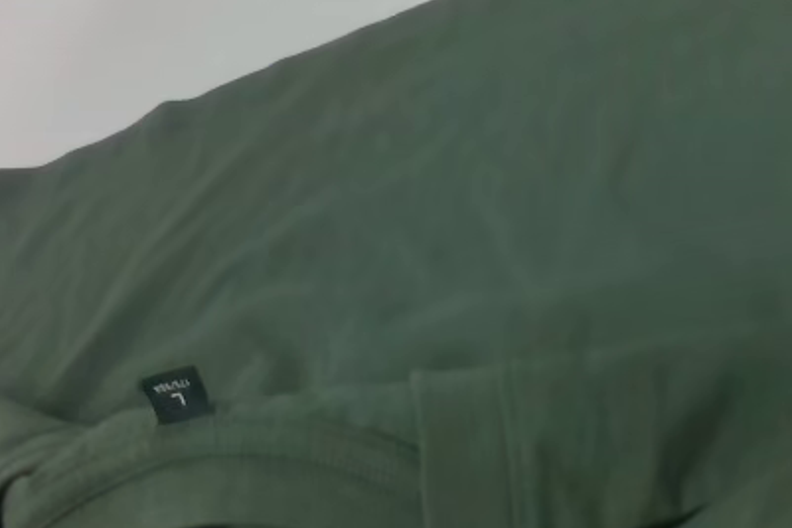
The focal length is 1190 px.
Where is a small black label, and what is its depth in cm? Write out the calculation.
Location: (176, 396)
Edge pixels: (153, 402), (204, 387)
Apparent size = √((204 − 153)² + (402 − 387)²) = 53 px
True size ≈ 1.8 cm
Distance from the camera = focal length × true size / apparent size = 1190 × 1.8 / 53 = 40.4 cm
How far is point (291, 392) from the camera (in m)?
0.392
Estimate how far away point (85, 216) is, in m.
0.582
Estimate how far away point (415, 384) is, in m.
0.352
